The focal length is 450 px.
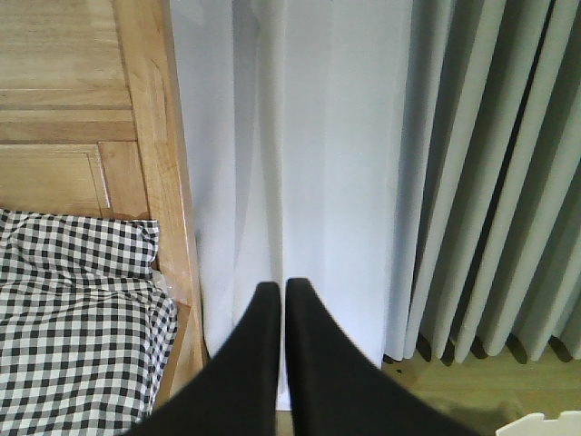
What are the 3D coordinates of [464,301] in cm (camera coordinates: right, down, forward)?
(48.5, 26.9, 120.0)

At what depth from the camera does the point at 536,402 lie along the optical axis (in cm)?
118.8

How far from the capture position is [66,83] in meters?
0.694

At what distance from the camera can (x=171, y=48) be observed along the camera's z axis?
69.7 cm

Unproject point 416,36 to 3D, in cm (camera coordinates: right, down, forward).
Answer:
(25.2, -30.3, 84.5)

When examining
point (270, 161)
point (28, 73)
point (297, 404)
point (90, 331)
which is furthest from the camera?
point (270, 161)

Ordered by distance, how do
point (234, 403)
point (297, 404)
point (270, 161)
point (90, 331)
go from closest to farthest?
point (234, 403) → point (297, 404) → point (90, 331) → point (270, 161)

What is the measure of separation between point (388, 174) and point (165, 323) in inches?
19.29

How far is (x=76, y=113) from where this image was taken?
71.6cm

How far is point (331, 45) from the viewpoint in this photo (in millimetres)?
785

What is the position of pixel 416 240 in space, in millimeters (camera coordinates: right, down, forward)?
(317, 96, 1058)

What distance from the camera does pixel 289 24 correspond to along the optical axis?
0.723 meters

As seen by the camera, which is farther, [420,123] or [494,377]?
[494,377]

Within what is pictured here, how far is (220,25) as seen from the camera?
2.587 ft

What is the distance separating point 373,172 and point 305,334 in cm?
80.2

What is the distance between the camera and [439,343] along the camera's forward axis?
1240mm

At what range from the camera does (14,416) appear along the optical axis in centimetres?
55.3

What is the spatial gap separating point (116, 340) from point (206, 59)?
490mm

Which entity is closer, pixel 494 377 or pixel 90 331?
pixel 90 331

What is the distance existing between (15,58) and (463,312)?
1158mm

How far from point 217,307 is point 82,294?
32.5cm

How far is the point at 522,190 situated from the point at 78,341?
989 millimetres

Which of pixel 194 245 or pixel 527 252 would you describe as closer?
pixel 194 245
